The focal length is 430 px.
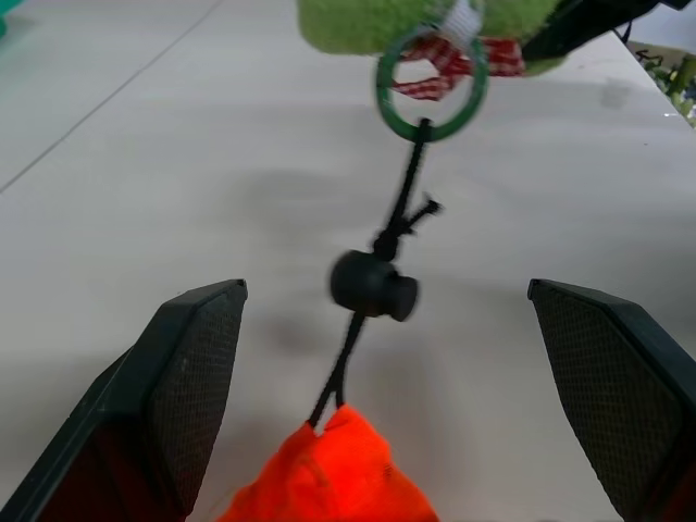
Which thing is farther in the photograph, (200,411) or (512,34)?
(512,34)

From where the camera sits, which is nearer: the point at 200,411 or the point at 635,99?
the point at 200,411

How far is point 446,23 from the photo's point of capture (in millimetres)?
97

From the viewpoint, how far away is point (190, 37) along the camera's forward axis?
0.348m

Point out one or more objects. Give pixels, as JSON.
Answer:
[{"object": "black cord stopper", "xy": [373, 285]}]

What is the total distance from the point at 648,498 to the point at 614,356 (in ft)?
0.069

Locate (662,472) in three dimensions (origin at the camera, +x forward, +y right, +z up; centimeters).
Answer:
(6.1, 4.5, -3.0)

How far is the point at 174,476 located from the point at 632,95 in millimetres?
411

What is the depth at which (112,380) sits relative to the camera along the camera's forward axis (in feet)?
0.199

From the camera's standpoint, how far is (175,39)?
0.344m

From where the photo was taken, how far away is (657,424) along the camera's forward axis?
6.1 centimetres

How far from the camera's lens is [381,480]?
0.089m

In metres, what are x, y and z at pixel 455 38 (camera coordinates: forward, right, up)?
(0.099, 0.025, 0.052)

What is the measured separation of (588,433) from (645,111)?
13.28 inches

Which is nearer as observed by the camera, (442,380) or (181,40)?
(442,380)

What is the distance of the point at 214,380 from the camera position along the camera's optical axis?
7.9cm

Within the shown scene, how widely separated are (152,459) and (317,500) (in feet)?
0.134

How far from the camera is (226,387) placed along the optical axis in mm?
87
